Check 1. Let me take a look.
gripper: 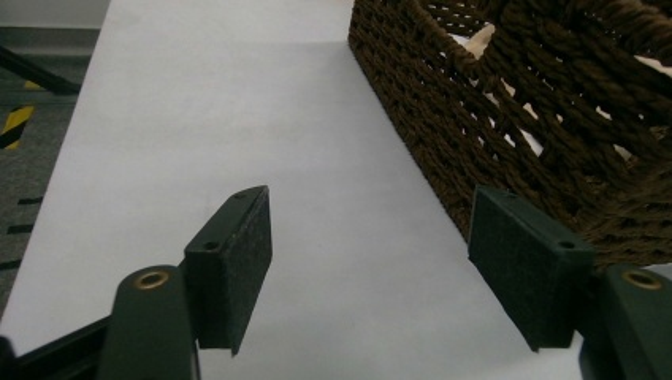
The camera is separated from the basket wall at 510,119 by 154 millimeters.
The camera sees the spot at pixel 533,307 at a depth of 73 millimeters.
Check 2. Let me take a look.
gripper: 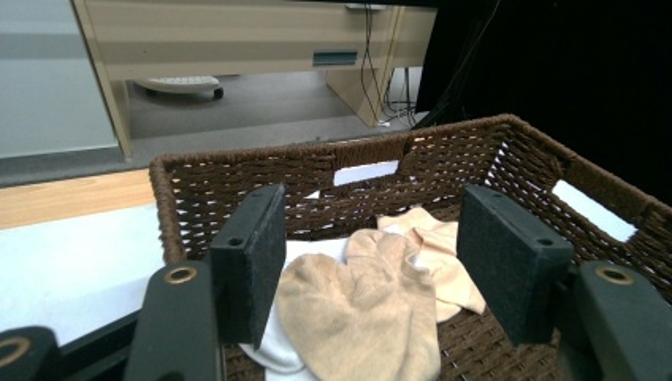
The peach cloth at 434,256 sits 348 millimeters from the camera.
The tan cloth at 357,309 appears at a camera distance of 263 millimeters.
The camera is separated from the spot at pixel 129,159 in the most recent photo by 1361 millimeters.
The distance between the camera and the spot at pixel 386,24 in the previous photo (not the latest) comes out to 245 millimeters.
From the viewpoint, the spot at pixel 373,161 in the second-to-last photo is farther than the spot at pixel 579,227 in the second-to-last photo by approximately 94 millimeters.
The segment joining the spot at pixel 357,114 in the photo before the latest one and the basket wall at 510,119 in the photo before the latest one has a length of 123 millimeters.
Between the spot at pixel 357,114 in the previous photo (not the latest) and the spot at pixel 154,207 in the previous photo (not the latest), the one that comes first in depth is the spot at pixel 154,207 in the previous photo (not the latest).
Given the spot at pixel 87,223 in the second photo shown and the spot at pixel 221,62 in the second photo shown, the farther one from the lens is the spot at pixel 221,62 in the second photo shown.
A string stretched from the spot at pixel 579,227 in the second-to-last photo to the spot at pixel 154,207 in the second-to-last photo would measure 196 millimeters.
